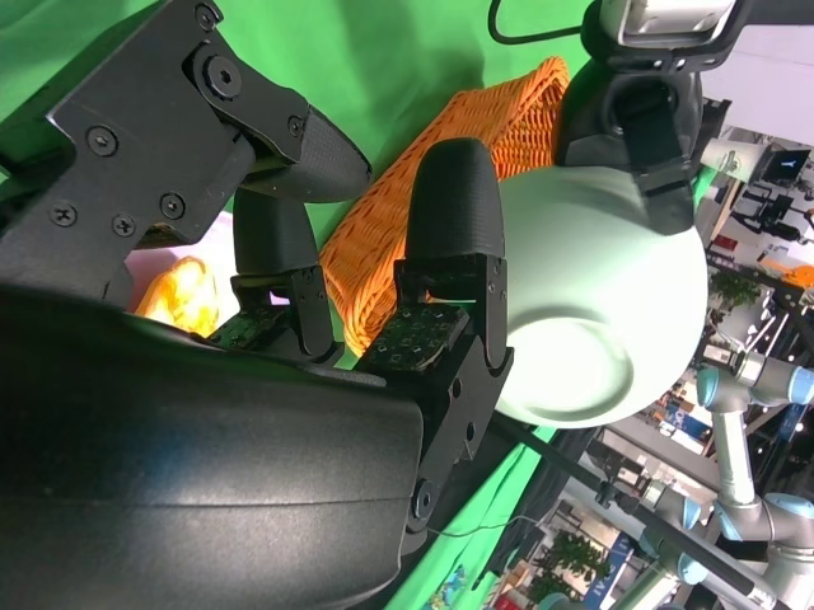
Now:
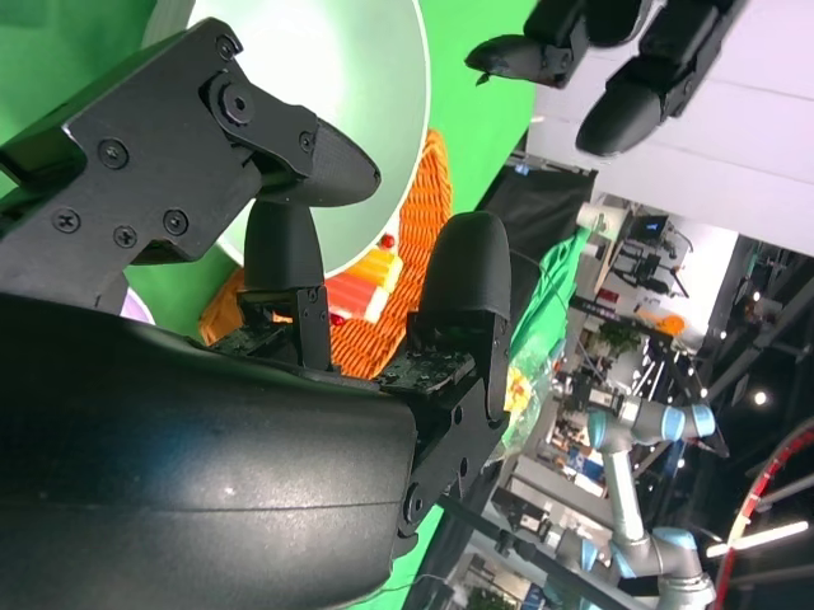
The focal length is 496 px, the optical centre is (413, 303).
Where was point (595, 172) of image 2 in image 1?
[728, 102]
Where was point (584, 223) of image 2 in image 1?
[710, 161]
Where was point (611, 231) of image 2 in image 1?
[742, 171]
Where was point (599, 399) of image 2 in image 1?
[715, 355]
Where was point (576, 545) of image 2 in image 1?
[677, 502]
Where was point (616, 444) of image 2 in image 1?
[729, 403]
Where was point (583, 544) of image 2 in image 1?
[685, 502]
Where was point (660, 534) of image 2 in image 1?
[774, 500]
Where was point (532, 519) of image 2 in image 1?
[630, 472]
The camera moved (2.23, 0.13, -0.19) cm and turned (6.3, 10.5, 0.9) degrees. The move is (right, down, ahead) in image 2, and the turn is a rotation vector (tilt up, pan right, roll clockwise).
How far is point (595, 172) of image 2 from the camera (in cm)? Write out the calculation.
Match in image 1: (728, 102)
Lens distortion: small
Without the rotation = (728, 102) rotated by (-6.3, -10.5, -0.9) degrees = (602, 174)
Shift in x = 602 − 595 = 7 px, too small to triangulate
Depth ≈ 126.7 cm
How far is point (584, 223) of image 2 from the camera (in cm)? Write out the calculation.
Match in image 1: (710, 161)
Lens distortion: small
Without the rotation = (710, 161) rotated by (-6.3, -10.5, -0.9) degrees = (591, 224)
Shift in x = 591 − 584 = 7 px, too small to triangulate
Depth ≈ 124.3 cm
